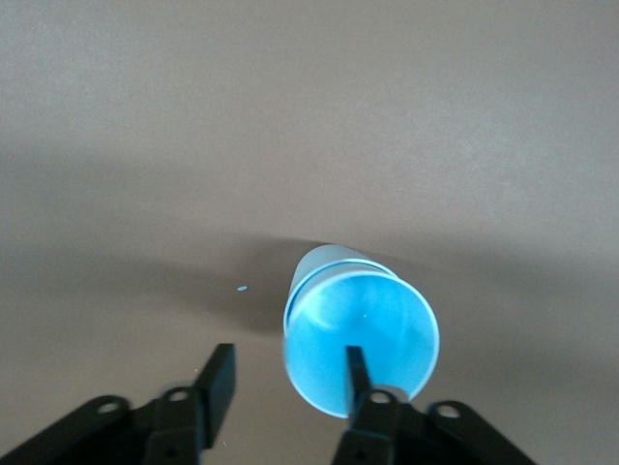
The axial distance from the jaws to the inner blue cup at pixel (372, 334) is 4.0 inches.
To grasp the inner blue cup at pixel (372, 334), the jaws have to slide right.
